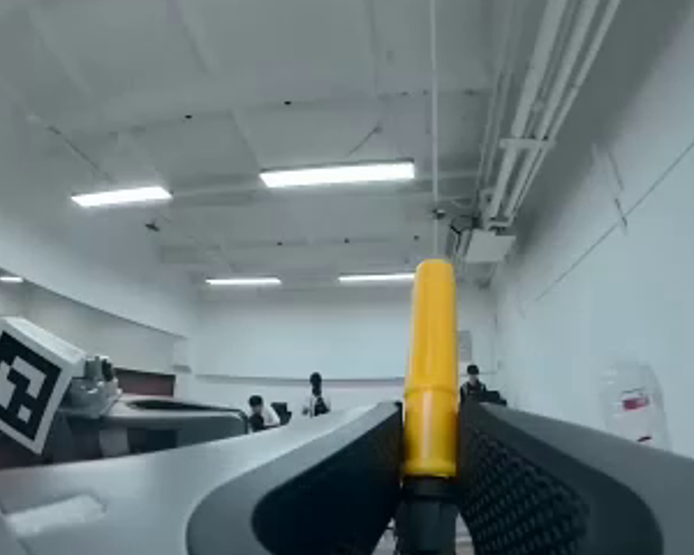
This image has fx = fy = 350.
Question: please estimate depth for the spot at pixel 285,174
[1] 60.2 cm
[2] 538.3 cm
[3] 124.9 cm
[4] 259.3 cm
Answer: [4]

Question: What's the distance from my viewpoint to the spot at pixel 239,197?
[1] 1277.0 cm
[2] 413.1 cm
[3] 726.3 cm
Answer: [2]

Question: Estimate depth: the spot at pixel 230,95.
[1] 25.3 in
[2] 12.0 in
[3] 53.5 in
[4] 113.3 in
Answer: [4]

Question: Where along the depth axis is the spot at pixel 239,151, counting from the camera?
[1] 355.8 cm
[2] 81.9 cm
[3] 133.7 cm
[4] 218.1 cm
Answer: [1]

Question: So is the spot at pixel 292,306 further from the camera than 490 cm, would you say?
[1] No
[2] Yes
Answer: [2]

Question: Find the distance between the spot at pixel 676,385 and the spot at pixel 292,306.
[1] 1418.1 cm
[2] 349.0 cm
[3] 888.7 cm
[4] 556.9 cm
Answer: [4]

